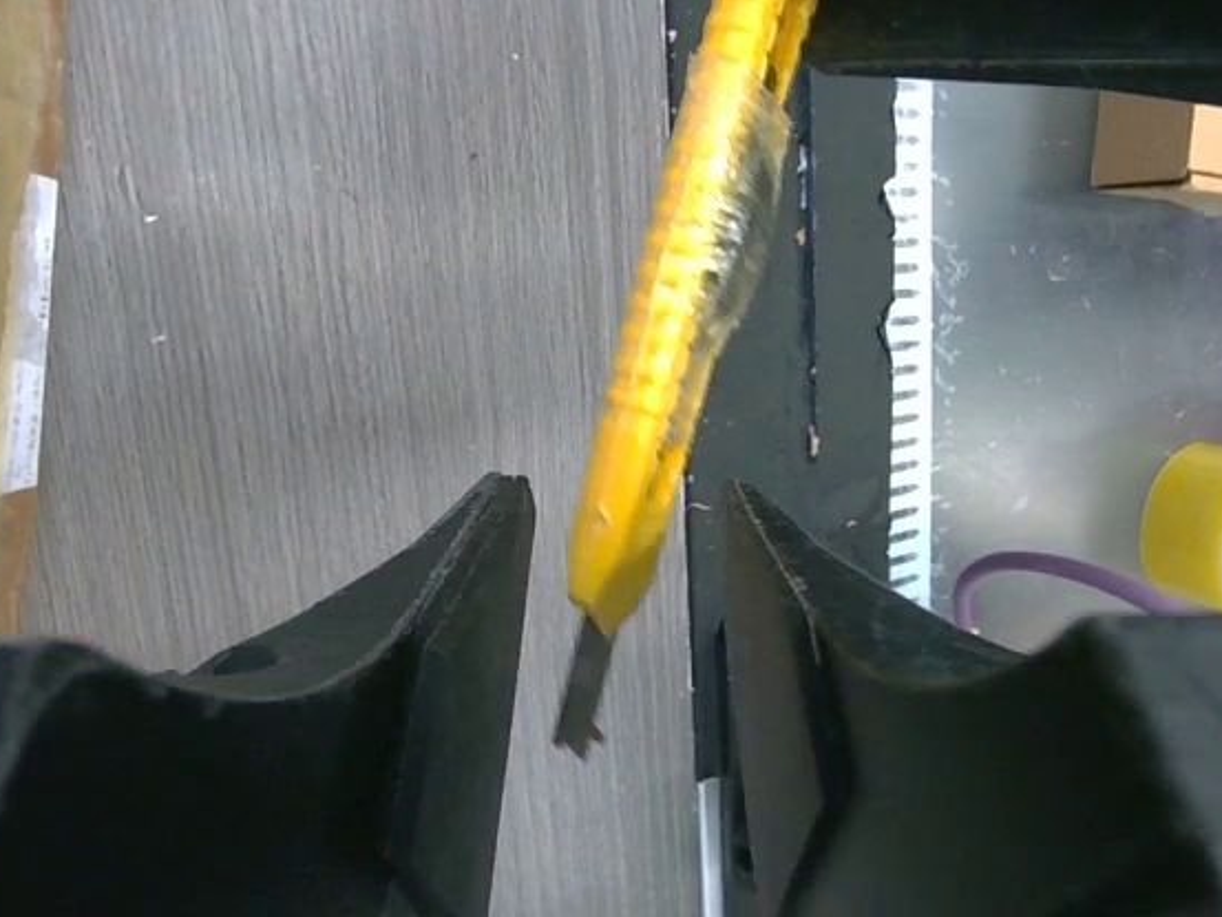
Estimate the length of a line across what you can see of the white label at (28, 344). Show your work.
True size ≈ 7.4 cm
Edges: (19, 490), (40, 177)
Size in the image = √((40 − 19)² + (490 − 177)²) = 314 px
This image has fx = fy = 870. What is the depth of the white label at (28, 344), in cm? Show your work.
Distance from the camera = focal length × true size / size in the image = 870 × 7.4 / 314 = 20.5 cm
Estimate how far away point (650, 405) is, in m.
0.104
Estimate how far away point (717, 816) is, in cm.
37.2
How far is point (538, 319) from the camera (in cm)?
30.7
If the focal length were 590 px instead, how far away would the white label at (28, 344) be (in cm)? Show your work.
Distance from the camera = focal length × true size / size in the image = 590 × 7.4 / 314 = 13.9 cm
